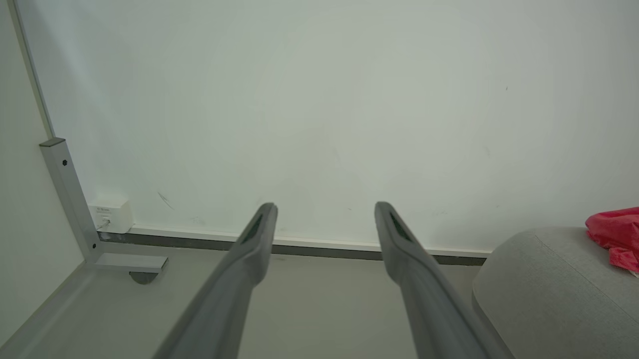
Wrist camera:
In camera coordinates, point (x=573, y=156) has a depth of 67.3 centimeters.
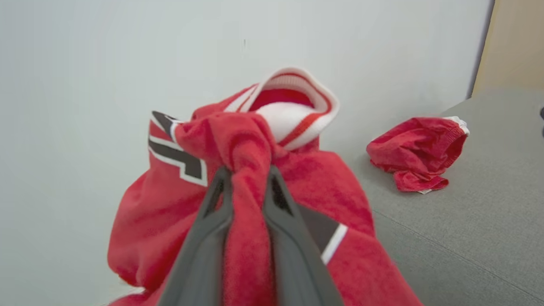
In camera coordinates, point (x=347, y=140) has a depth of 99.0 centimeters.
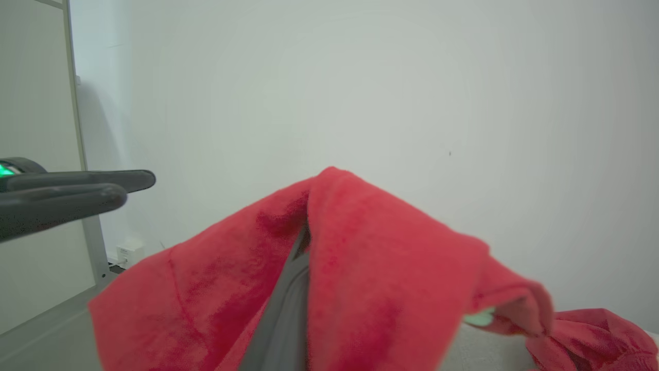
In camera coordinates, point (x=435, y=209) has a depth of 57.5 centimeters.
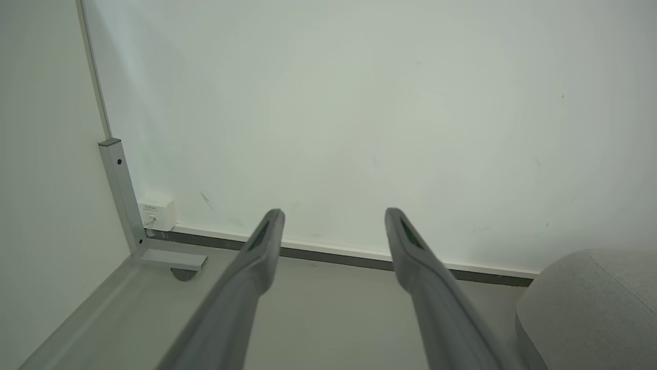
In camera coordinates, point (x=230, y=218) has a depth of 70.6 centimeters.
